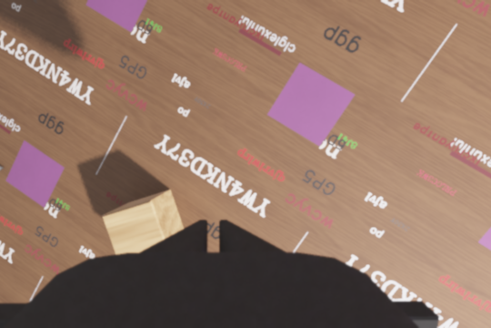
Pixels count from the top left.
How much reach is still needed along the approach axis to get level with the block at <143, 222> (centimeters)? 9.6cm
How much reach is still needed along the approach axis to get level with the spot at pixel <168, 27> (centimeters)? 15.3cm
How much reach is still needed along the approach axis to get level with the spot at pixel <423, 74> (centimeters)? 11.0cm
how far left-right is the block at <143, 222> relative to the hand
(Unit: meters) left by 0.057m
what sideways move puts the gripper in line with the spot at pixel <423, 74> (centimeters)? right by 16.8cm
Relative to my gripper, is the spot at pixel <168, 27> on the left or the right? left
